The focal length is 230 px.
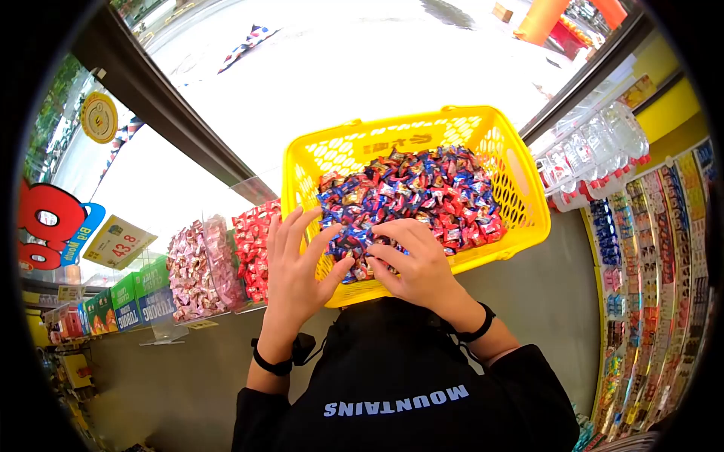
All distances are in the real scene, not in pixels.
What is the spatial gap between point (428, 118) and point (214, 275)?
621 millimetres

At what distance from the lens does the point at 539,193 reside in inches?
14.42

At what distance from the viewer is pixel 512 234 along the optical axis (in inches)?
17.59

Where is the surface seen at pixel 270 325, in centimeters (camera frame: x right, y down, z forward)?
(-13.8, 12.5, 27.9)

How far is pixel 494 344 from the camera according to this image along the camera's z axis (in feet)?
1.09

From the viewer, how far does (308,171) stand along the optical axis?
0.45 m

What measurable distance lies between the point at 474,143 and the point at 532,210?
0.732ft

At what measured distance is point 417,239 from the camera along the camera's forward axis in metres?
0.28

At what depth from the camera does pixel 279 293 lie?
273mm

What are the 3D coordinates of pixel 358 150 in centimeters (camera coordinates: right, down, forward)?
(-2.6, -17.6, 46.1)

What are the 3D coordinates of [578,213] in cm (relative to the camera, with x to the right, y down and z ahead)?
(236.9, -24.1, 182.7)

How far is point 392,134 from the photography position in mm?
437

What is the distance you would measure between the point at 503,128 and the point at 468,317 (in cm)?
39.1

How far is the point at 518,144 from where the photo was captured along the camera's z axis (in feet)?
1.26

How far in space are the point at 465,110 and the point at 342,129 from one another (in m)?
0.26

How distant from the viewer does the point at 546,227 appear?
35.8cm
